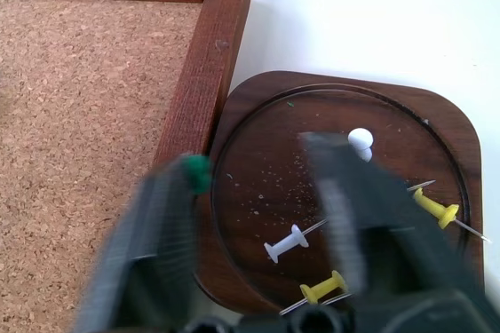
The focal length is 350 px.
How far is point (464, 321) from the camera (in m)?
0.05
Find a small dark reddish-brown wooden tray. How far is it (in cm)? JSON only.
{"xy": [438, 120], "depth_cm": 12.6}
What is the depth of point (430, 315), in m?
0.05
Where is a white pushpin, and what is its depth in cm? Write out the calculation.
Pixel: (288, 244)
Edge pixels: (267, 254), (302, 234)
Size in the image = √((302 − 267)² + (254 − 234)²) = 40 px
Physical size ≈ 1.3 cm
Depth = focal length × physical size / size in the image = 350 × 1.3 / 40 = 11.4 cm
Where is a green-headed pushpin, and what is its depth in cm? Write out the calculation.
Pixel: (195, 172)
Edge pixels: (193, 154), (206, 191)
Size in the image = √((206 − 193)² + (191 − 154)²) = 39 px
Physical size ≈ 1.4 cm
Depth = focal length × physical size / size in the image = 350 × 1.4 / 39 = 12.6 cm
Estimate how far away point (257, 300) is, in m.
0.11
